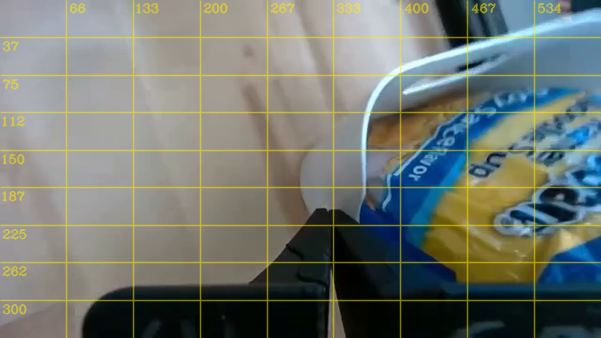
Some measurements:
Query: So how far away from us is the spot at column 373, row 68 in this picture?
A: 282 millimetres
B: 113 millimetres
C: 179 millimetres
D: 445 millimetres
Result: C
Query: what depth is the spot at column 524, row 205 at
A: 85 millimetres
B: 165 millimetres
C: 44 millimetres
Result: A
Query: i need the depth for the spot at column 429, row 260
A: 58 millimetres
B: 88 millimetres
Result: B
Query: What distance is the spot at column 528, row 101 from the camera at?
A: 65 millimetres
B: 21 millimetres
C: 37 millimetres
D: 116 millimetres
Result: D
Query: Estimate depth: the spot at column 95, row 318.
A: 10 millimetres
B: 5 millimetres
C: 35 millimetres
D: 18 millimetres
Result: C
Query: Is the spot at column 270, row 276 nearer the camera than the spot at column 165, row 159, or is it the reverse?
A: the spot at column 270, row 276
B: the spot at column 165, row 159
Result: A
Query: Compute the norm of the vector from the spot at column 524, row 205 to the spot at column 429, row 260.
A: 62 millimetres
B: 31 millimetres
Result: B
